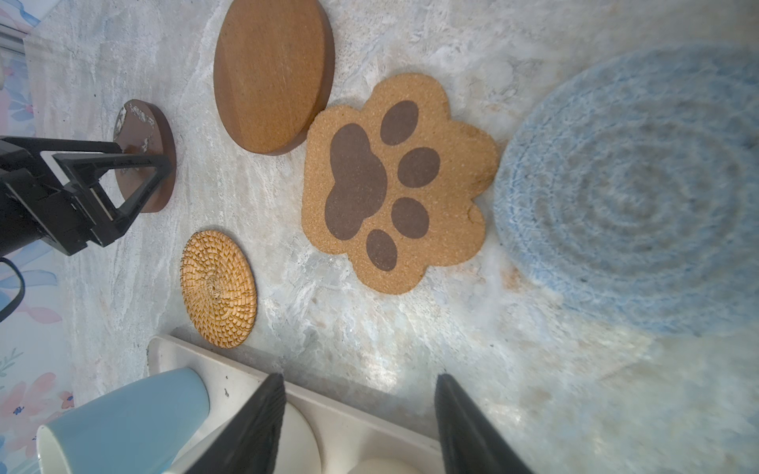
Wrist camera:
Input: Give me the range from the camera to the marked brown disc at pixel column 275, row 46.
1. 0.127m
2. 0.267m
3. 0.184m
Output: 3
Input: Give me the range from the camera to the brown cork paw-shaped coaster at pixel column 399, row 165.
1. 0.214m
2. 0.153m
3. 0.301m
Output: 2
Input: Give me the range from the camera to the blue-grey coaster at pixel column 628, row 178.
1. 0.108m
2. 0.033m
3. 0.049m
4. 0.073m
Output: 1
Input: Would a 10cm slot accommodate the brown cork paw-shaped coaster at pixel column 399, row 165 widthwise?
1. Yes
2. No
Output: 2
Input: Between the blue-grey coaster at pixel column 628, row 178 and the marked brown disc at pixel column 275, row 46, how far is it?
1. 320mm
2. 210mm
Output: 2
